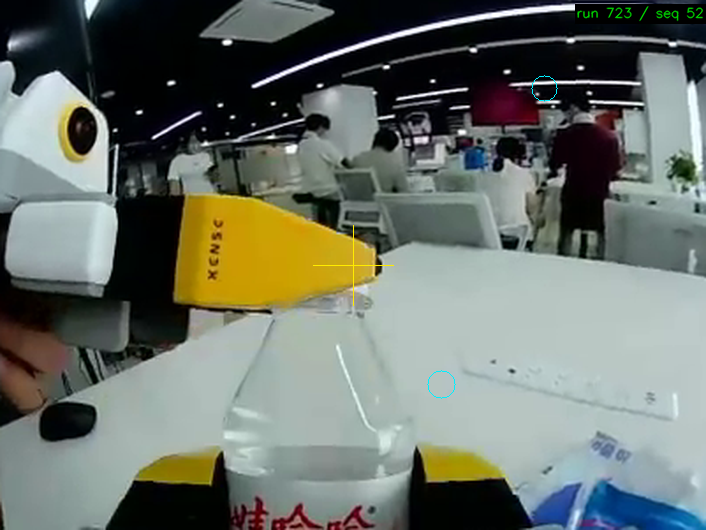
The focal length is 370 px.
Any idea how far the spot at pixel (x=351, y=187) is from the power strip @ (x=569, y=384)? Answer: 272.8 cm
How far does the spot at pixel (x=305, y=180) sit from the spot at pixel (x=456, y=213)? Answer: 273.3 cm
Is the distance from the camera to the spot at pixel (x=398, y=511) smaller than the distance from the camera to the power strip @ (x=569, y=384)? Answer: yes
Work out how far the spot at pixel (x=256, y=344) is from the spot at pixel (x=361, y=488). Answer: 57.4 cm
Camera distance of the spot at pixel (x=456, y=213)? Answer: 106.6 cm
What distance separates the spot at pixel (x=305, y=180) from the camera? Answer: 359.9 cm
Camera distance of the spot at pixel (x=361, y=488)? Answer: 7.3 cm
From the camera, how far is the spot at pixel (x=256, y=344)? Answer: 61.5 cm
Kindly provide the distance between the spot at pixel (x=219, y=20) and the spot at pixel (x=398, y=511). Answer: 379.1 cm
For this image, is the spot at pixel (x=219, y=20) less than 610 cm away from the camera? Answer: yes
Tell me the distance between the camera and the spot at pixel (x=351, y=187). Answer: 300.4 cm
